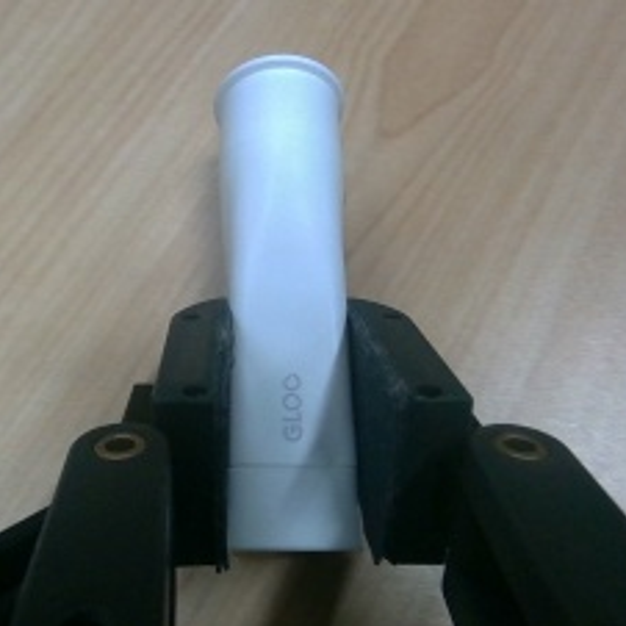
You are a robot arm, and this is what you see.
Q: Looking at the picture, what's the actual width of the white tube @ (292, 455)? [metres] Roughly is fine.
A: 0.02 m
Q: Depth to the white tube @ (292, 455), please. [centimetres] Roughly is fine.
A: 9 cm
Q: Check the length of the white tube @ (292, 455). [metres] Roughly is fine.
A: 0.08 m
